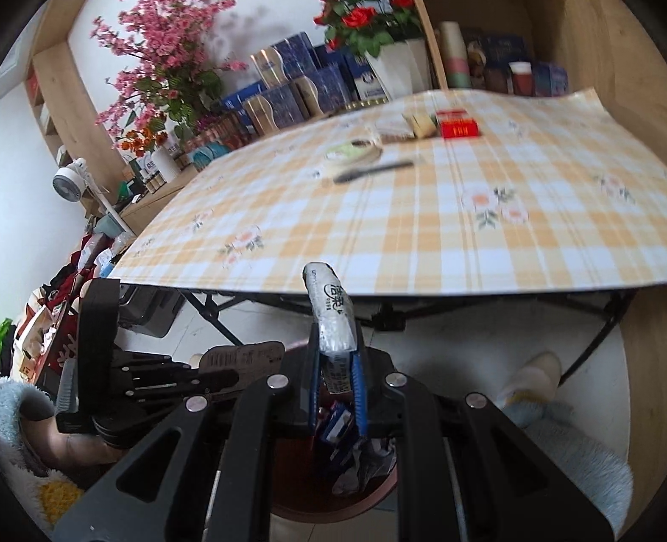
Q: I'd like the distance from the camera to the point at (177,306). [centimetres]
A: 112 cm
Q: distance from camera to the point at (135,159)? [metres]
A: 1.38 m
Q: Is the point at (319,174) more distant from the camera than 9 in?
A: yep
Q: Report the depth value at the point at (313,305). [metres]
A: 0.11 m
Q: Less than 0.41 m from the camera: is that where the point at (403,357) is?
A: nope
